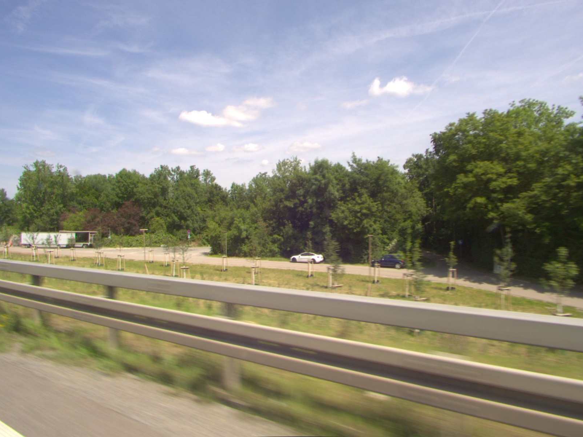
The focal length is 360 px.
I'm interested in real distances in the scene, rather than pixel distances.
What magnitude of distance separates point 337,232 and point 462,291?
2039cm

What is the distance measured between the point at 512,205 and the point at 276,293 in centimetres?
2360

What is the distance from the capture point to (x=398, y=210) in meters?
48.5

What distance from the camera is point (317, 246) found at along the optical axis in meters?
51.0

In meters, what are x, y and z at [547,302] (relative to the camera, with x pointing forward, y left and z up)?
(27.64, -20.04, -6.36)

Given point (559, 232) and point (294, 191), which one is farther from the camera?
point (294, 191)

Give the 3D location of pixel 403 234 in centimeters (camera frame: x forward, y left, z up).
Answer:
(4918, -1550, -209)

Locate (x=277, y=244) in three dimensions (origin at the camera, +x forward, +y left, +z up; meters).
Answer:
(54.85, 2.17, -3.82)

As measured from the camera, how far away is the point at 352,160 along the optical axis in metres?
54.0

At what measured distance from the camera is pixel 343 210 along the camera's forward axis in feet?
155

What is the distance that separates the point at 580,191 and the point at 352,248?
2500cm

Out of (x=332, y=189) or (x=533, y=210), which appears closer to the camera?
(x=533, y=210)

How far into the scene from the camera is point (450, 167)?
43.3 meters

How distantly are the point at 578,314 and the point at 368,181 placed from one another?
31.1m

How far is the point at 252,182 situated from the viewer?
66.9 m

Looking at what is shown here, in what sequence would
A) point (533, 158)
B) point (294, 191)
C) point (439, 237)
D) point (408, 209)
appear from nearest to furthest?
1. point (533, 158)
2. point (408, 209)
3. point (294, 191)
4. point (439, 237)

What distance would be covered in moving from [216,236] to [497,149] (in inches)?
1641

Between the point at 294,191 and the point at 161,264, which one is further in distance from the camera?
the point at 294,191

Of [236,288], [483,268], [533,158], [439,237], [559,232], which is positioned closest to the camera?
[236,288]

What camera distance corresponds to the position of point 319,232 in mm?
51291

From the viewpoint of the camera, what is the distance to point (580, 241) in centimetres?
3098

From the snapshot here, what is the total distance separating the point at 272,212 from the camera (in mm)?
55798

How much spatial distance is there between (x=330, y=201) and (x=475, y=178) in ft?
63.8
